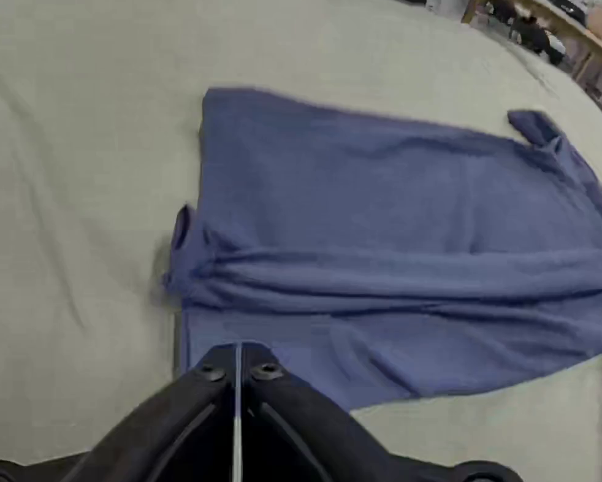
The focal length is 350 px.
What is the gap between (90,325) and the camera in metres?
0.17

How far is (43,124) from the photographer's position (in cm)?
23.0

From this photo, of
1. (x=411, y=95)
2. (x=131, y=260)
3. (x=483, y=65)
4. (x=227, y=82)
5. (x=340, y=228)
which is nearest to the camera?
(x=131, y=260)

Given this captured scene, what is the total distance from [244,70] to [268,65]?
38mm

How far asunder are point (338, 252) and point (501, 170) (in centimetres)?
25.7

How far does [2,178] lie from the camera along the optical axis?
0.630 feet

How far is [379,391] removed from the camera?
20.4cm

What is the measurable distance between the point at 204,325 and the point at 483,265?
0.23 metres

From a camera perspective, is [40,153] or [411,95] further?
[411,95]

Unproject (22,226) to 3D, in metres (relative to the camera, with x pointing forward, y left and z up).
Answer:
(0.182, 0.184, 0.004)

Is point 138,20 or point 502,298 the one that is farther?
point 138,20

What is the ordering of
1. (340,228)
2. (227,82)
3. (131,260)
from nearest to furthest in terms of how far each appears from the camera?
(131,260)
(340,228)
(227,82)

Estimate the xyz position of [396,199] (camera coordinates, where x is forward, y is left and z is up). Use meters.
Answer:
(0.292, -0.082, 0.033)

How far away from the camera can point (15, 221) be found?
0.596 ft

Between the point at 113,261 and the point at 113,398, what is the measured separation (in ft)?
0.28

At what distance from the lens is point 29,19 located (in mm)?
312

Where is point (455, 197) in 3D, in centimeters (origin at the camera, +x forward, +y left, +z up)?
(31.5, -14.9, 3.7)

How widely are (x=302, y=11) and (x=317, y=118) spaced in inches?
13.56

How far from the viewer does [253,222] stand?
240 millimetres

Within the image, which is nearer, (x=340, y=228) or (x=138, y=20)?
(x=340, y=228)

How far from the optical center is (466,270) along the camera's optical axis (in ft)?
0.87

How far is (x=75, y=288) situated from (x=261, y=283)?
0.11m

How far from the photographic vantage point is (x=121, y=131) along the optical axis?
0.25 m
